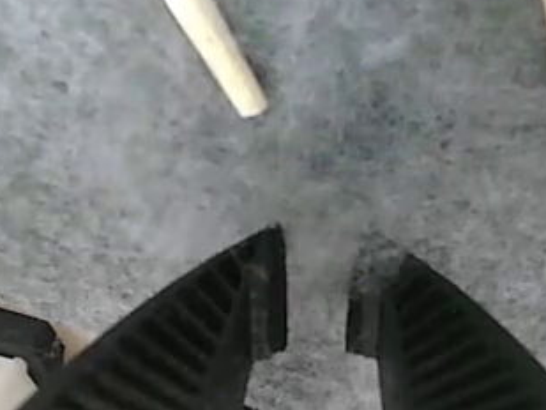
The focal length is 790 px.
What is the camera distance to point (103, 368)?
9.7cm

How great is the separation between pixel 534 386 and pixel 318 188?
4.8 centimetres

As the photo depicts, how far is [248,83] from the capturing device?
114 mm

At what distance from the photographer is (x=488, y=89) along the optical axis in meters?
0.109

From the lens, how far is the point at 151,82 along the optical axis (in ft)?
0.400

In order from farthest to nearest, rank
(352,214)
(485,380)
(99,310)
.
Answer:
1. (99,310)
2. (352,214)
3. (485,380)

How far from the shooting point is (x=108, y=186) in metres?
0.139

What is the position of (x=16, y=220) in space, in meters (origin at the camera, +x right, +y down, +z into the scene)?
(-0.046, 0.002, 0.149)

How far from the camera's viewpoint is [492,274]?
133mm

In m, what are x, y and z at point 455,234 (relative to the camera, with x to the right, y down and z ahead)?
(0.030, 0.005, 0.128)

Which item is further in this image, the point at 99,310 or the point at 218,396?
the point at 99,310

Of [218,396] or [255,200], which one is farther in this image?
[255,200]

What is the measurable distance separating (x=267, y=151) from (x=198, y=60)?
1.8 cm

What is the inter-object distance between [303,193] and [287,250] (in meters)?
0.013

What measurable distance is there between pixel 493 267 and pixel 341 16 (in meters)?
0.052

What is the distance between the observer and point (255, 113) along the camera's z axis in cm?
11.8

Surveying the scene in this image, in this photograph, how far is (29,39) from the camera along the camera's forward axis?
12.2 cm

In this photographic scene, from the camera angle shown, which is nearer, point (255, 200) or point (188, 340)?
point (188, 340)

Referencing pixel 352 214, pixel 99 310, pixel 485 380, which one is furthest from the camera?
pixel 99 310

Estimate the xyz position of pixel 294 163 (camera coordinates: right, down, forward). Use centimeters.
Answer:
(0.3, -0.7, 12.6)

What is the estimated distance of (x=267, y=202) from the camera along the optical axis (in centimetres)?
13.3

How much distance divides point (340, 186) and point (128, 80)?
0.037 m

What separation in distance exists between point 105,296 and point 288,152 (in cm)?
5.4
